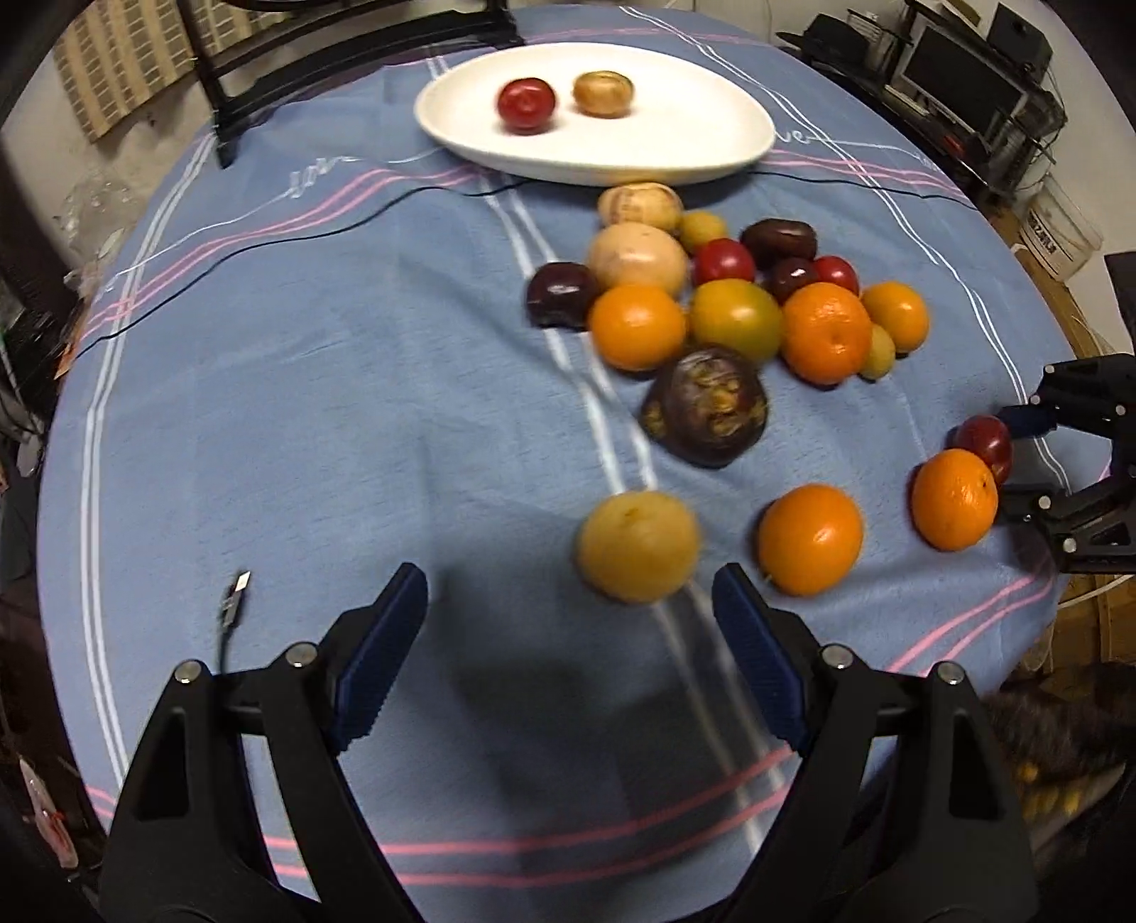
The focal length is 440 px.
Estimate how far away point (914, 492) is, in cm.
15.3
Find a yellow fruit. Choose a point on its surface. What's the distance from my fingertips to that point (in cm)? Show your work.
Where the fingertips would meet: at (566, 564), depth: about 13.1 cm
Yellow fruit: at (637, 545), depth: about 12.6 cm
Forward = object depth - fingertip depth = 12.6 - 13.1 = -0.5 cm
Right of the fingertips: about 2.1 cm
Down from the fingertips: about -0.7 cm
Straight-line distance = sqrt(forward^2 + right^2 + down^2) = sqrt((-0.5)^2 + 2.1^2 + (-0.7)^2) = 2.3 cm
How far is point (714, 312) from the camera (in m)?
0.160
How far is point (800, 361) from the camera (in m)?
0.169
